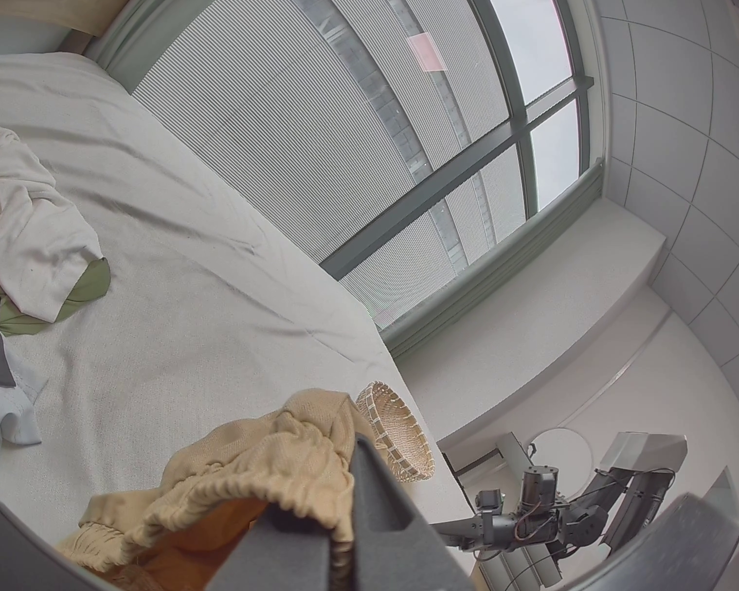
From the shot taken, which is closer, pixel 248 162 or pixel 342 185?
pixel 248 162

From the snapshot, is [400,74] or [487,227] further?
[487,227]

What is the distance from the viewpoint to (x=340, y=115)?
1.031m

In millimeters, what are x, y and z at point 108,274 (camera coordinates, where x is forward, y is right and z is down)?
(214, -322, -30)

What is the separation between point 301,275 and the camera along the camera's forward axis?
0.940 metres

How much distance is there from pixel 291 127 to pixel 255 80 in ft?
0.863

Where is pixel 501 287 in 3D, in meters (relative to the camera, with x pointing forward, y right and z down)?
(2.092, 1.146, -0.076)

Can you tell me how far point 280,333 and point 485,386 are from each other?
1.766 m

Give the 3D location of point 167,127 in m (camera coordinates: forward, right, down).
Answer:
(0.714, -0.801, -0.712)

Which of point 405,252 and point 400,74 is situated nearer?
point 400,74

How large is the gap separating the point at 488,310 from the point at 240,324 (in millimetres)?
2046

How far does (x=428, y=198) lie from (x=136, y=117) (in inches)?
54.62

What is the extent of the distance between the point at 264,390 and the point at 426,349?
1.885 meters

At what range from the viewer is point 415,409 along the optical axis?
114.2 centimetres

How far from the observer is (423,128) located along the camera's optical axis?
4.077 ft

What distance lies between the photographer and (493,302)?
2.056 m

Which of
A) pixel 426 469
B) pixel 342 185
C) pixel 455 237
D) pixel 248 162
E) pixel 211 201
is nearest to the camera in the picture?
pixel 426 469

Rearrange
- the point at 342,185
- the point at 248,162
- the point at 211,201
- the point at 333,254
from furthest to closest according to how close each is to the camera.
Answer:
the point at 333,254, the point at 342,185, the point at 248,162, the point at 211,201

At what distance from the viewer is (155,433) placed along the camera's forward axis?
177 millimetres

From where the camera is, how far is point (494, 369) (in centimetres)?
181.6

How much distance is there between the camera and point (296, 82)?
33.77 inches

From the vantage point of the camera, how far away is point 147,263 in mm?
293

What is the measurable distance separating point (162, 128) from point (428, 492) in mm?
1464
